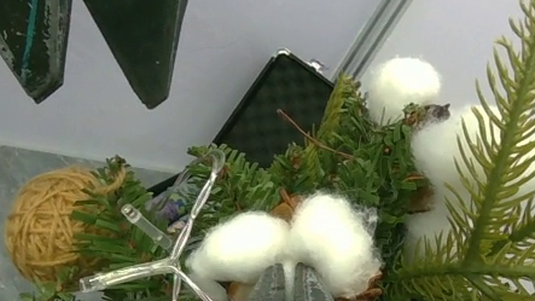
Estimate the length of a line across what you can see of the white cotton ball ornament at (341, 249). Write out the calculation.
True span: about 2.9 cm
Opposite edges: (296, 209), (372, 277)
Span in the image = sqrt((372 - 296)^2 + (277 - 209)^2) = 102 px
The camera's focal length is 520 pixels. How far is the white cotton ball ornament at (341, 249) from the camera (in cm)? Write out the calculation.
Distance = focal length * true span / span in the image = 520 * 2.9 / 102 = 14.8 cm
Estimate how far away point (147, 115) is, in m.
0.782
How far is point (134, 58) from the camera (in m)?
0.252
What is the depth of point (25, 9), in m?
0.172
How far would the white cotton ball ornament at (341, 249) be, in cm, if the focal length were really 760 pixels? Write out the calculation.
Distance = focal length * true span / span in the image = 760 * 2.9 / 102 = 21.6 cm
